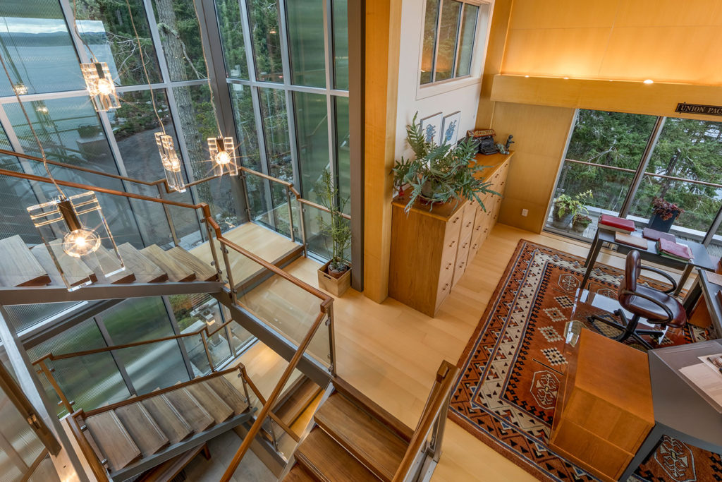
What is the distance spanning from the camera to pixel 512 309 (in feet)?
14.2

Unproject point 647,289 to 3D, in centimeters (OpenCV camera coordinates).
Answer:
(313, 53, 372)

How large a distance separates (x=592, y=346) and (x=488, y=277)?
2006 mm

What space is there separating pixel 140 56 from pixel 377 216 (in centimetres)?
362

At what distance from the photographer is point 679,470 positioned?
2766 mm

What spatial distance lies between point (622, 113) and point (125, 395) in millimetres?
8216

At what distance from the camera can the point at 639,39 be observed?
429 centimetres

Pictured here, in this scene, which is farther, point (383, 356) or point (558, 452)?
point (383, 356)

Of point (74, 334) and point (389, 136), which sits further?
point (74, 334)

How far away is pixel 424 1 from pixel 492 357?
3.68m

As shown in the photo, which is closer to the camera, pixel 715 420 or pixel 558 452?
pixel 715 420

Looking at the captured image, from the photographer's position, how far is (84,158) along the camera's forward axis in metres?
4.10

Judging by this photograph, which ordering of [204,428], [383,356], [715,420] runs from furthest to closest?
[204,428], [383,356], [715,420]

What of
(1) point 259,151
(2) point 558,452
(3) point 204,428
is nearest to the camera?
(2) point 558,452

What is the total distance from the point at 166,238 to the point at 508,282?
476 centimetres

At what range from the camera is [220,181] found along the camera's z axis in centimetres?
541

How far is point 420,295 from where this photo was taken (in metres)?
4.09

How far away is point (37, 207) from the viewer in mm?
1968

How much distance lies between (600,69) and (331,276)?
15.1ft

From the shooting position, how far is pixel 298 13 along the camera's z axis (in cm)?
409

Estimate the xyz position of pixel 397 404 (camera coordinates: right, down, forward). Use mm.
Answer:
(332, 1491, 3115)

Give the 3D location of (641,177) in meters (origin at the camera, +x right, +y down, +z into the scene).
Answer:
(4.05, -0.92, 4.92)

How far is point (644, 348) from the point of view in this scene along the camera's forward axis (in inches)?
149
